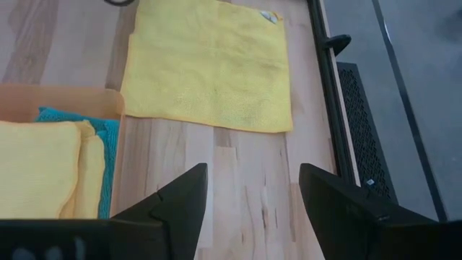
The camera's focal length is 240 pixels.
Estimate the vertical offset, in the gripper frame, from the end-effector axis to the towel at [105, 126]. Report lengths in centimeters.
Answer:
Shift 4.9 centimeters down.
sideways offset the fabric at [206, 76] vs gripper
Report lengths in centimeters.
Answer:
Approximately 5.8 centimeters left.
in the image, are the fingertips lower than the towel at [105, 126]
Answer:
Yes.
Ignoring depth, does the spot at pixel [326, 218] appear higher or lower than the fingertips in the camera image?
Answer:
In the camera image, the spot at pixel [326, 218] appears lower than the fingertips.
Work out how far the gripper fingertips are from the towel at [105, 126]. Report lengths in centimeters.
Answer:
27.6 centimeters from the fingertips.
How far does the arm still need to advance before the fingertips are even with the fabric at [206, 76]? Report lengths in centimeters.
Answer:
33.2 centimeters from the fingertips.
